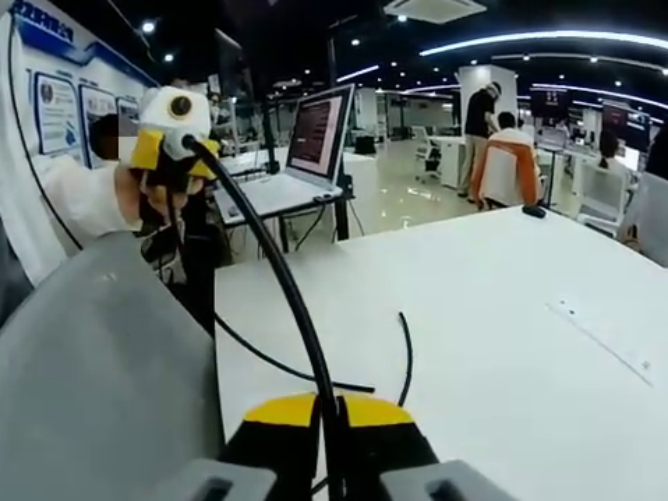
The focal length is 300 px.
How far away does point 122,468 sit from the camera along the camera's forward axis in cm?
16.0

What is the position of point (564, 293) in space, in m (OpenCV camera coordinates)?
(0.470, 0.082, 0.460)

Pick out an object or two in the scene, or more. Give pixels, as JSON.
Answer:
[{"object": "cable", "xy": [293, 289]}]

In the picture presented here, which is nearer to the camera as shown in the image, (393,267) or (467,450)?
(467,450)

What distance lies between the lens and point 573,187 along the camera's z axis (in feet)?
11.071

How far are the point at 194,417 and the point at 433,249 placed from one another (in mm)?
611

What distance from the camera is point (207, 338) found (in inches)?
17.34

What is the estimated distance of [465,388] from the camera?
12.55 inches

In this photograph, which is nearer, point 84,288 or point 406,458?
point 406,458

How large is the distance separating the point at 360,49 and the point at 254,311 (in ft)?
17.915

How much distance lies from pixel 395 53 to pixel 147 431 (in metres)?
5.908

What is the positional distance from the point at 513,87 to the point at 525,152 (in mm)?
4217

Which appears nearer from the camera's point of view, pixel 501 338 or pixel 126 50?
pixel 501 338

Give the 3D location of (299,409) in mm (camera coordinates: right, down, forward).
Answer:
(-12, 57, 94)

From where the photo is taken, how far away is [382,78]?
15.574 ft

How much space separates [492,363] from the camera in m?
0.347

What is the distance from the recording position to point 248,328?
46.8cm

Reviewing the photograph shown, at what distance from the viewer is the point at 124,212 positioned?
10.94 inches
